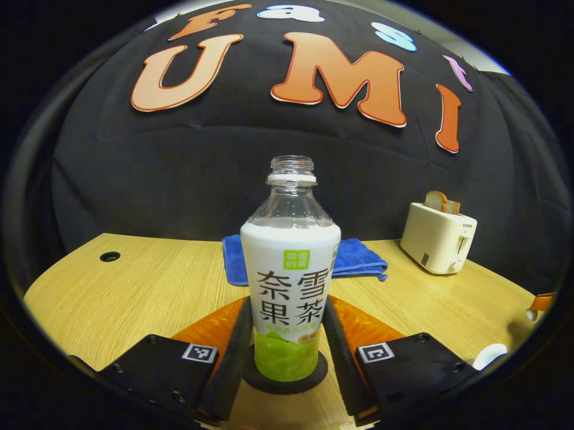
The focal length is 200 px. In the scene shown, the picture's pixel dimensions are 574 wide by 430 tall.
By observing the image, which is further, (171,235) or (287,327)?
(171,235)

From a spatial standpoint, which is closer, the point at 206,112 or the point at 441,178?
the point at 206,112

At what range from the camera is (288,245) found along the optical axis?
0.086 meters

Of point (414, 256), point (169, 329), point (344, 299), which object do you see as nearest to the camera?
point (169, 329)

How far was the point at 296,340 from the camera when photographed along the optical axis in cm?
10.2

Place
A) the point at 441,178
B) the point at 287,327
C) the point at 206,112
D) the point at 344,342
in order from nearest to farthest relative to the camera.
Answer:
the point at 344,342 → the point at 287,327 → the point at 206,112 → the point at 441,178

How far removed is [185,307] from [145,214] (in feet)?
1.129

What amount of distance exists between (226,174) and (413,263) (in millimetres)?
560

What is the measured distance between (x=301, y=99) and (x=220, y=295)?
0.489 meters

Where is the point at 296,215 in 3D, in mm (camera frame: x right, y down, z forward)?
(5, 0, 96)

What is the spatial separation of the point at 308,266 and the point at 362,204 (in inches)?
18.81

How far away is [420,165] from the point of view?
0.488 metres

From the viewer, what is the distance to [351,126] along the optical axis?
410mm

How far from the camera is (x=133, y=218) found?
422 mm

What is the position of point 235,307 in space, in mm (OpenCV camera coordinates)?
(-36, 74, 115)

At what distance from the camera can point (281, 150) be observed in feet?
1.379

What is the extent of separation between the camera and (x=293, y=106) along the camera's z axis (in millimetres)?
374

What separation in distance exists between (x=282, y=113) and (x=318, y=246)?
40.6 centimetres

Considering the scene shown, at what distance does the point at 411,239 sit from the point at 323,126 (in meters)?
0.431

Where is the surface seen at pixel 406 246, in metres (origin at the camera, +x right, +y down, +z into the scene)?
(0.363, 0.108, 0.492)

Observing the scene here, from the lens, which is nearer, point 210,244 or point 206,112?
point 206,112

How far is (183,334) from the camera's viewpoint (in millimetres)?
74

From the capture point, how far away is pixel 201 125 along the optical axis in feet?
1.196
